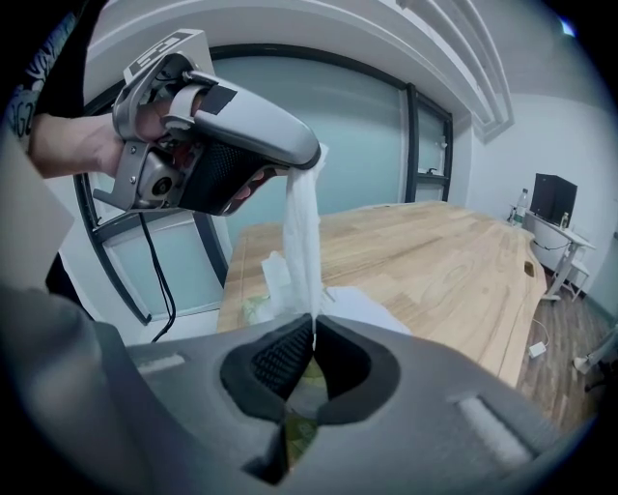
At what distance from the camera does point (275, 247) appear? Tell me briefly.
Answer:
Roughly 0.39 metres.
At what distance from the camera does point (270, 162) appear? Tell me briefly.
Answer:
Roughly 0.10 metres.
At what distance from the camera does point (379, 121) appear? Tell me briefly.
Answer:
Roughly 0.92 metres.
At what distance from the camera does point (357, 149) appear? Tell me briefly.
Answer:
Roughly 0.97 metres.
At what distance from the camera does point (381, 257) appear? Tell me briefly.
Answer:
Roughly 0.31 metres.
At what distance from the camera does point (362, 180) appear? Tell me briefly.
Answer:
Roughly 1.09 metres.
